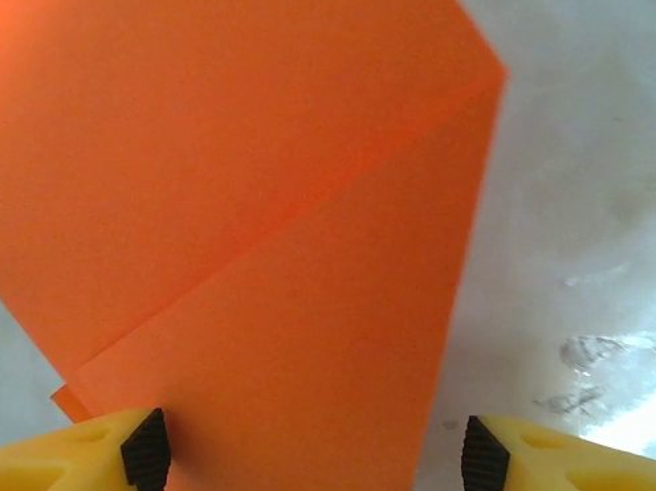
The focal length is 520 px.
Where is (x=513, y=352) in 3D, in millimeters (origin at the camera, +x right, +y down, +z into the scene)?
(38, 22, 107)

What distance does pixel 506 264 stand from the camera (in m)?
0.107

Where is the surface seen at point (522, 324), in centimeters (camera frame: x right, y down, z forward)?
(3.9, 1.6, 10.6)

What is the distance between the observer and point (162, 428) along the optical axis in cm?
9.1

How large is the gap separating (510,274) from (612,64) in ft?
0.151

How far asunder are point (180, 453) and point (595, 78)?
11.0cm

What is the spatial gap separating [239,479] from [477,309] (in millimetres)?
58

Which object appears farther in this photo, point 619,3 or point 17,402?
point 17,402

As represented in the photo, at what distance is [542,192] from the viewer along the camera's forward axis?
0.106 m

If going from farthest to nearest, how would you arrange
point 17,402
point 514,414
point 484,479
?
1. point 17,402
2. point 514,414
3. point 484,479

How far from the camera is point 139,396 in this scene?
0.101 meters

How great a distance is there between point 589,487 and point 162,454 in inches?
2.69

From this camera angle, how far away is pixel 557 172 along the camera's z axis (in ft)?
0.346

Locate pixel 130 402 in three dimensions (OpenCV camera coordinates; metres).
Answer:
(-0.039, 0.031, 0.102)

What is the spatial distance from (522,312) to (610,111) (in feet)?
0.142

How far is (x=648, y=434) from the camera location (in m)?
0.101

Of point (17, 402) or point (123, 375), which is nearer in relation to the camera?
point (123, 375)

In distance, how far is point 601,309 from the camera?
0.339ft

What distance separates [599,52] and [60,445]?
119mm

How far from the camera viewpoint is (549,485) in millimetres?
67

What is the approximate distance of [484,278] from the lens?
10.8 cm

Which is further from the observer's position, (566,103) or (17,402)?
(17,402)

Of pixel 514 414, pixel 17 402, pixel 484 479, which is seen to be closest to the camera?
pixel 484 479
